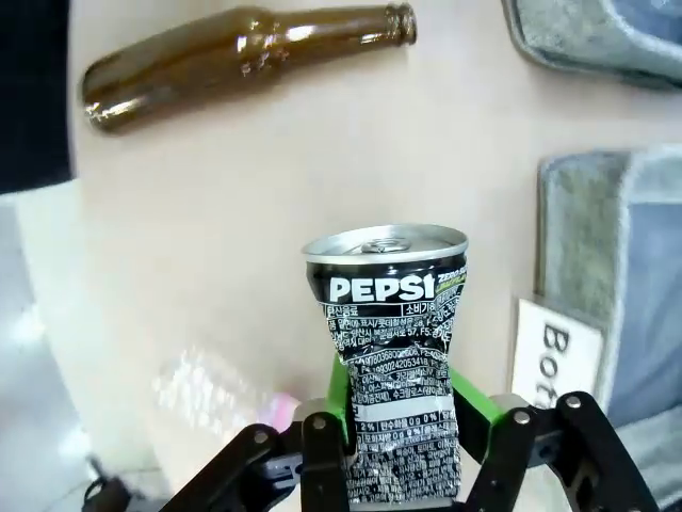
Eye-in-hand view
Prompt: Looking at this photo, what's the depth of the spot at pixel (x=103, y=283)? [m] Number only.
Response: 0.248

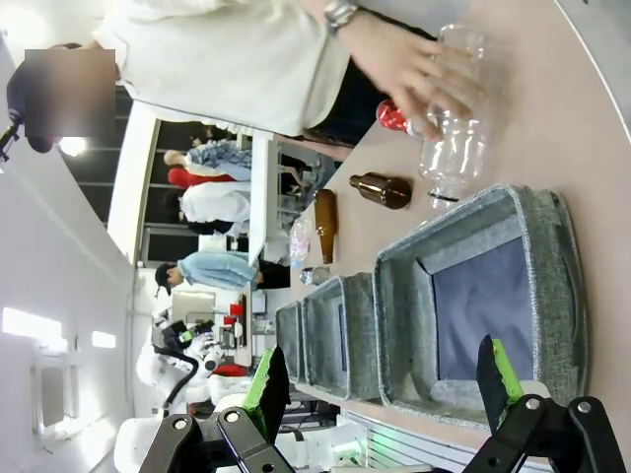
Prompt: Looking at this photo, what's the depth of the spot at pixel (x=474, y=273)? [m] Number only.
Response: 0.408

